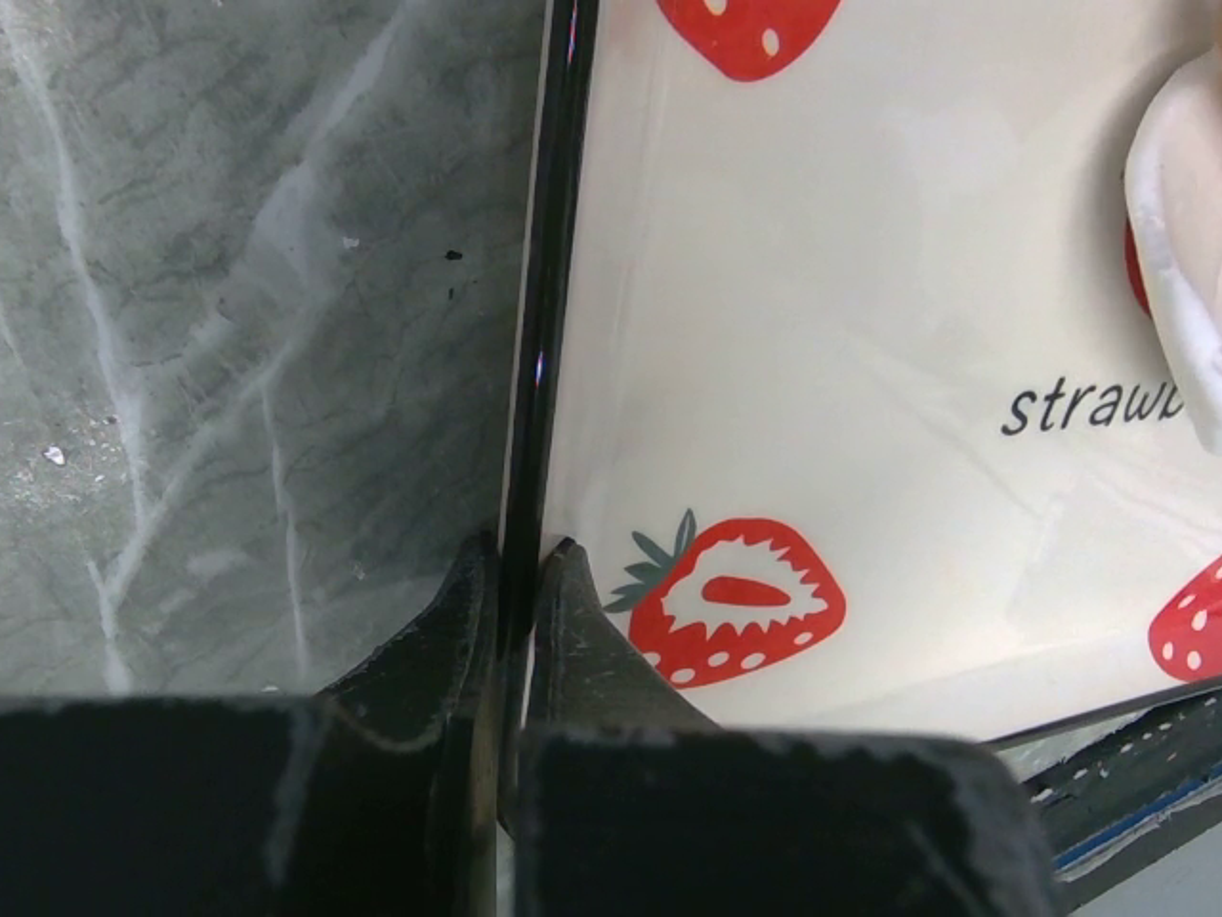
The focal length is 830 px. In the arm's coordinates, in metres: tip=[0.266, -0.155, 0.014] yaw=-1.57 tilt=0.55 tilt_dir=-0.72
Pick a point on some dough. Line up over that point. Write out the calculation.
Dough: pixel (1203, 287)
Spot straight below the gripper: (521, 542)
Error right in the picture ≈ 0.150 m
Error up in the picture ≈ 0.039 m
Picture right, in the arm's axes = (cos(yaw), sin(yaw)) = (cos(-1.57), sin(-1.57)) = (0.001, -1.000)
Picture up, in the arm's axes = (-sin(yaw), cos(yaw)) = (1.000, 0.001)
Move = error right × picture right + error up × picture up = 0.150 × (0.001, -1.000) + 0.039 × (1.000, 0.001) = (0.039, -0.150) m
New position = tip + move = (0.266, -0.155) + (0.039, -0.150) = (0.305, -0.305) m
Distance to move = √(0.039² + (-0.150)²) = 0.155 m
Lined up before moving (within 0.02 m)? 0.155 ≥ 0.02, so no
